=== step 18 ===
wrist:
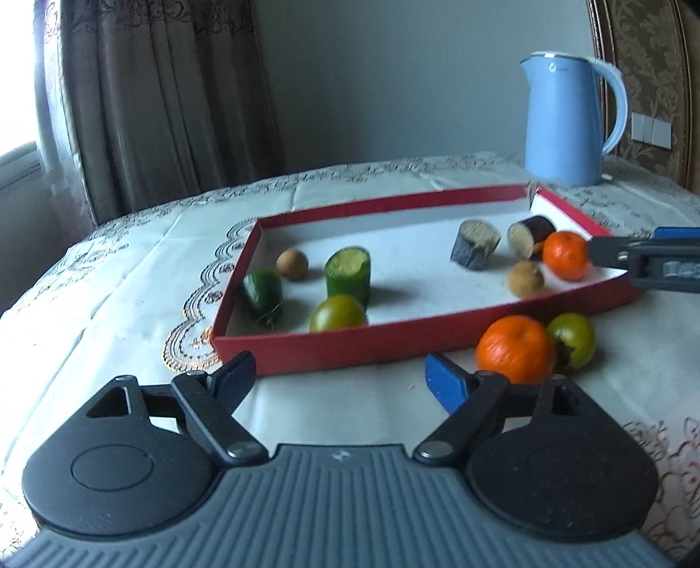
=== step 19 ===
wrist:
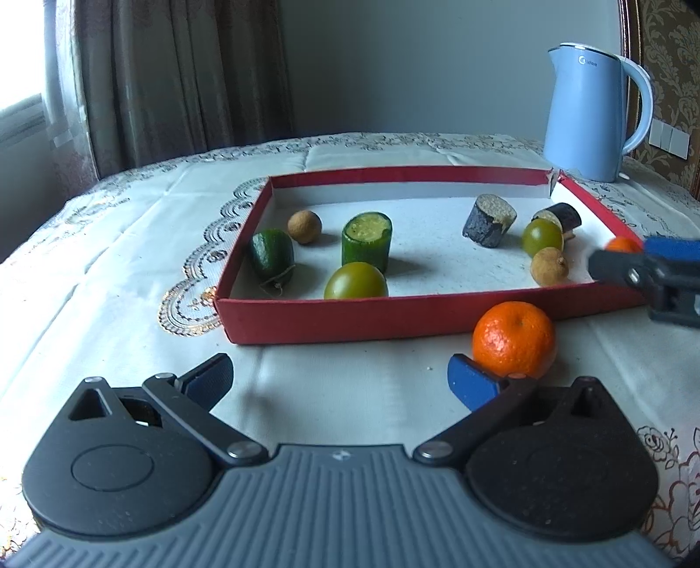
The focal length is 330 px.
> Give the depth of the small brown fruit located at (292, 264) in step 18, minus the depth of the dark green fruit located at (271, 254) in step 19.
6.2 centimeters
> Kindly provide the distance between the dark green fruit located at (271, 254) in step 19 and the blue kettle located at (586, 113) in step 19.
52.7 centimeters
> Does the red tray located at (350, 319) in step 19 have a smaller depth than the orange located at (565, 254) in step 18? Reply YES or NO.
YES
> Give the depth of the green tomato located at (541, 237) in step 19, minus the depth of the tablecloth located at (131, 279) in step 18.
-12.2 centimeters
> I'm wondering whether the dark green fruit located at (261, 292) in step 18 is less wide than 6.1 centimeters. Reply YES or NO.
YES
